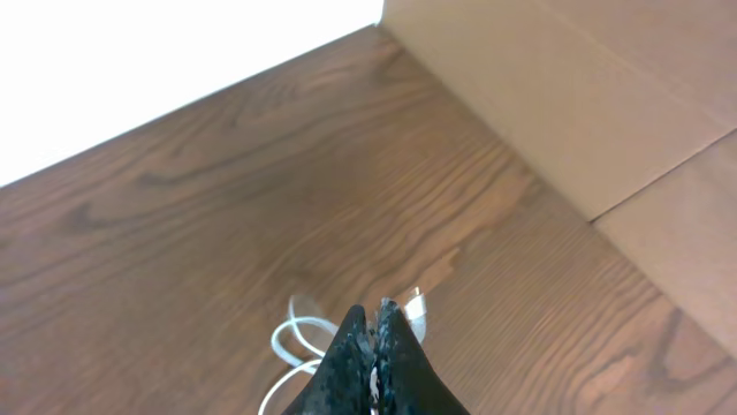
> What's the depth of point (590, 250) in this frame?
The z-distance from the camera to point (590, 250) is 0.431 m.
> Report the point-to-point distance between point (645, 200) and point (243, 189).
Going straight from point (645, 200) to point (243, 189) covers 0.423 m.
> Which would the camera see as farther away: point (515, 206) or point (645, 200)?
Out of point (515, 206) and point (645, 200), the one further from the camera is point (515, 206).
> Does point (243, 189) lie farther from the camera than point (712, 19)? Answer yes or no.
yes
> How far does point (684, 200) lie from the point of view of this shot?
The distance from the camera to point (684, 200) comes out to 0.350 m.
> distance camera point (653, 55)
Seen from the camera, point (653, 55) lies at a depth of 0.305 m.
